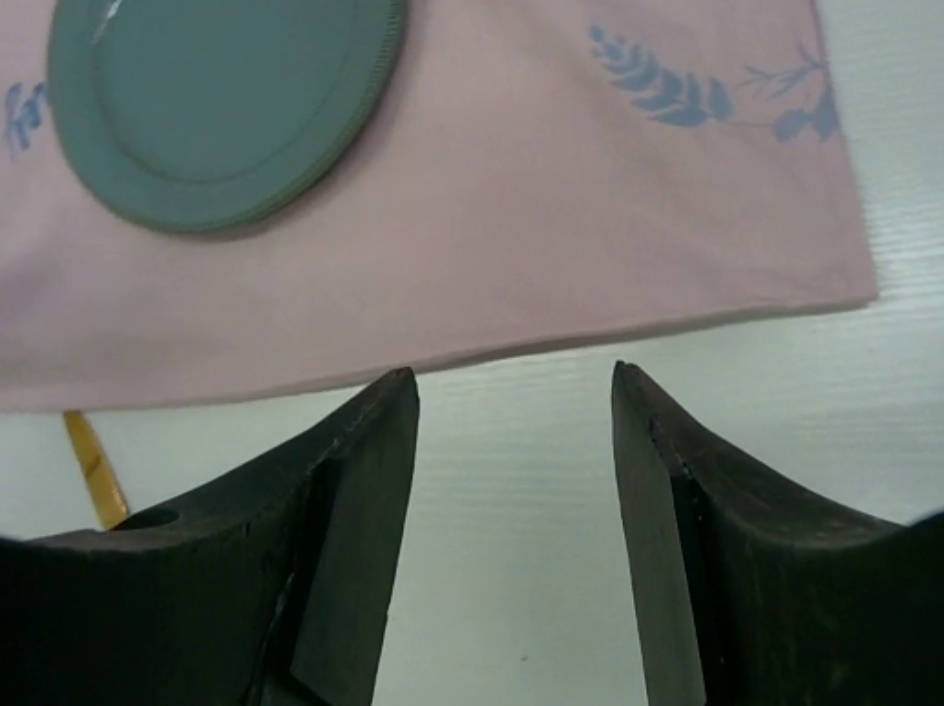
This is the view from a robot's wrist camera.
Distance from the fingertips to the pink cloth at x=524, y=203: 18.1 centimetres.
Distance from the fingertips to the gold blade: 33.2 centimetres.
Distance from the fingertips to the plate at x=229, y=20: 32.0 centimetres.
